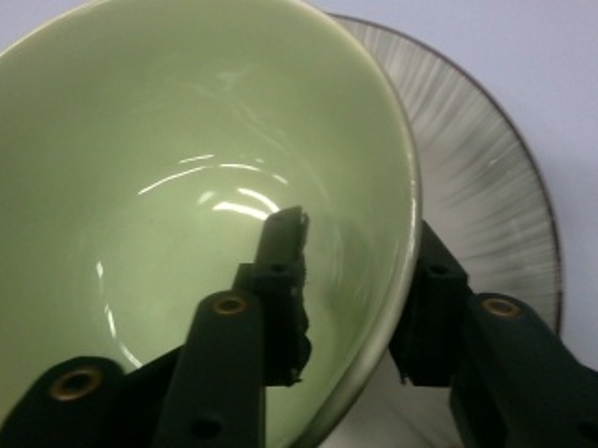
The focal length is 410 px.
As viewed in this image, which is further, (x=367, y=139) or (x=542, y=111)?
(x=542, y=111)

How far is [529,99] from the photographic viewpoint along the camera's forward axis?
0.503 ft

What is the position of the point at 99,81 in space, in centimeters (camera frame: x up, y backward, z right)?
(4.9, -13.8, -6.8)

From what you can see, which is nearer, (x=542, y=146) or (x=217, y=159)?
(x=542, y=146)

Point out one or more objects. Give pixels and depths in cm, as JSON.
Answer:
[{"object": "plate", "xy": [486, 178], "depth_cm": 11.9}]

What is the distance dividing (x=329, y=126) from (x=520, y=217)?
0.187 feet

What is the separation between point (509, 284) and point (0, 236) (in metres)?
0.17

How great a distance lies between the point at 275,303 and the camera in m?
0.07

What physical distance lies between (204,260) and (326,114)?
8.4cm

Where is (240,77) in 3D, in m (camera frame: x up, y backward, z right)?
(0.046, -0.128, -0.019)

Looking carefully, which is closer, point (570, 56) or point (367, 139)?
point (367, 139)

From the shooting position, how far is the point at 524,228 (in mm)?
107

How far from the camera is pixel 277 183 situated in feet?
0.50

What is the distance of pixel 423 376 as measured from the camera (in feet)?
0.26

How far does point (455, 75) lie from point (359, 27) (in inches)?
1.54

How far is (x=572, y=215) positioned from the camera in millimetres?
134

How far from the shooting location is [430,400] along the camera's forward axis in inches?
4.35

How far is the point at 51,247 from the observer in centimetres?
16.3
